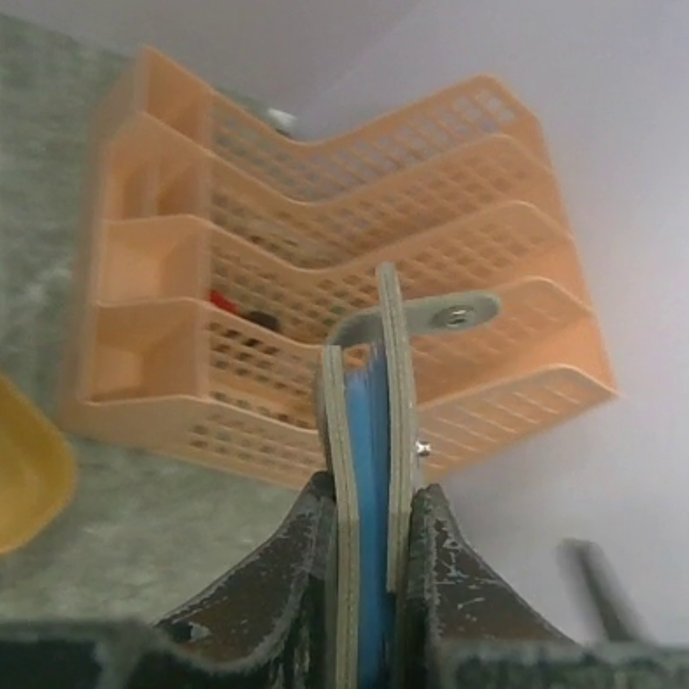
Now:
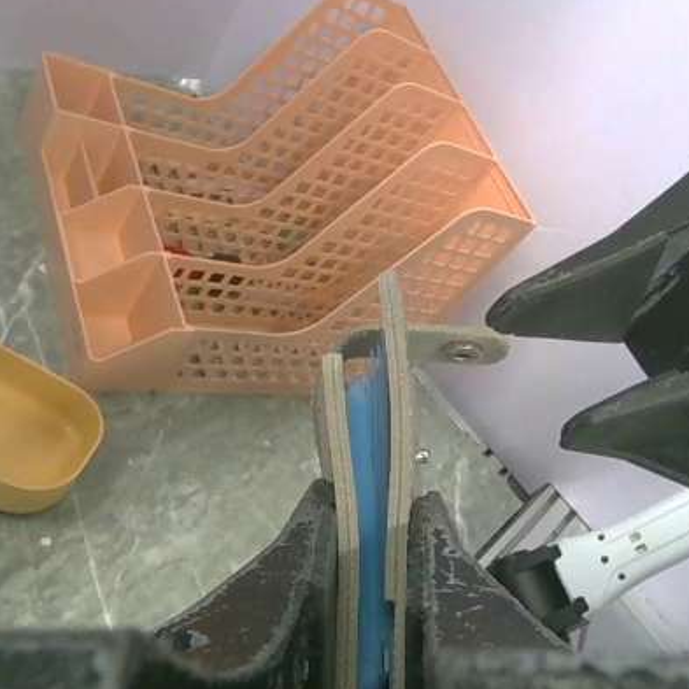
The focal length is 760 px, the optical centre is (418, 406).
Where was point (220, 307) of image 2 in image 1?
[244, 372]
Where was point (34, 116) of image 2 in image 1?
[112, 107]
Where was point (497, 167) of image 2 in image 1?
[593, 320]
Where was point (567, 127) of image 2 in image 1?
[668, 293]
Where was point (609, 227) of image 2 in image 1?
[681, 410]
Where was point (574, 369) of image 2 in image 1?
[595, 543]
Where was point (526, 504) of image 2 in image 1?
hidden
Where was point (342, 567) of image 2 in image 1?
on the gripper
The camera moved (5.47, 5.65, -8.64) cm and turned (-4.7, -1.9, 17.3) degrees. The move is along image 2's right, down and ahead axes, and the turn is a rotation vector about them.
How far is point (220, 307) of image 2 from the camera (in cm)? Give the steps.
In image 1: (244, 372)
Lens distortion: small
Without the rotation = (244, 372) rotated by (4.7, 1.9, -17.3) degrees = (258, 360)
Disparity in y = 360 - 307 = 53 px
Pixels from centre = 360 - 406 = -46 px
Depth = (focal length × move down - pixels from centre × move ahead) / disparity = (760 × 5.65 - (-46) × (-8.64)) / 53 = (4294 - 397.44) / 53 = 3896.56 / 53 = 73.5 cm
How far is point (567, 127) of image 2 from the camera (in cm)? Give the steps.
In image 1: (668, 293)
Lens distortion: small
Without the rotation = (668, 293) rotated by (4.7, 1.9, -17.3) degrees = (645, 152)
Disparity in x = 645 - 567 = 78 px
Pixels from centre = 645 - 418 = 227 px
Depth = (focal length × move right - pixels from centre × move ahead) / disparity = (760 × 5.47 - 227 × (-8.64)) / 78 = (4157.2 - (-1961.28)) / 78 = 6118.48 / 78 = 78.4 cm
